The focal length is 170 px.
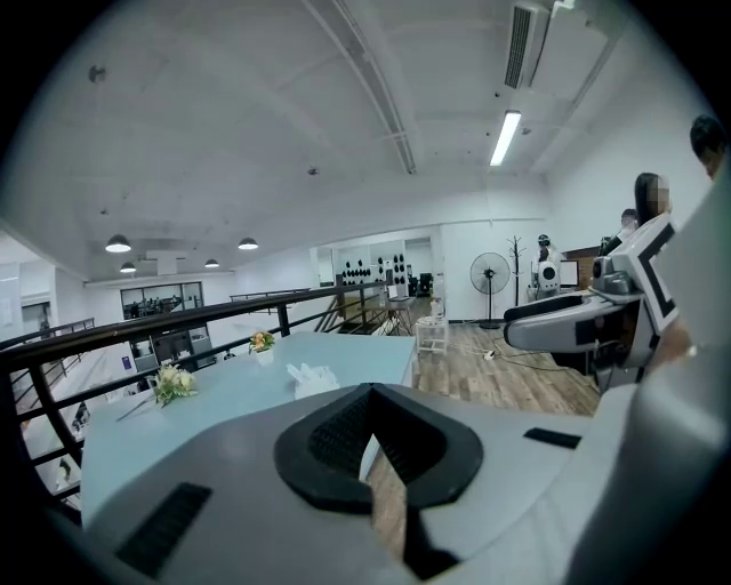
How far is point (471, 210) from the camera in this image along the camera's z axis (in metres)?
2.930

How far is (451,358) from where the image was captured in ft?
6.634

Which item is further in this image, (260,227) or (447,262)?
(260,227)

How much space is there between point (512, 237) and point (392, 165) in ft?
9.256

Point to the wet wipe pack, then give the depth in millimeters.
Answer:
(311, 378), 431 millimeters

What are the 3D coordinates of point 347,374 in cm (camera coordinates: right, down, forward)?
(-7.0, 26.8, 55.7)

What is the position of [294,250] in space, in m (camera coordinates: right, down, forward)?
(-2.177, -1.330, 4.741)

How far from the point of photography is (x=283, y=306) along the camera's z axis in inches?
44.98

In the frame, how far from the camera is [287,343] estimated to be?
90.3 cm

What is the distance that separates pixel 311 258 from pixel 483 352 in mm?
4488

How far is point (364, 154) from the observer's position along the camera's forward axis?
2686mm

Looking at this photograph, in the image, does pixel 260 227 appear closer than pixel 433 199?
No

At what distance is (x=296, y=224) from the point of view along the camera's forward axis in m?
4.289

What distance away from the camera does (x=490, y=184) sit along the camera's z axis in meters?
2.693

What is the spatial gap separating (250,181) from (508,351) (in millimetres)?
5441

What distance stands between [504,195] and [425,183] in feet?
5.402

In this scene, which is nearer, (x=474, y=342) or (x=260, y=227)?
(x=474, y=342)

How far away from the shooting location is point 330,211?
3.941m
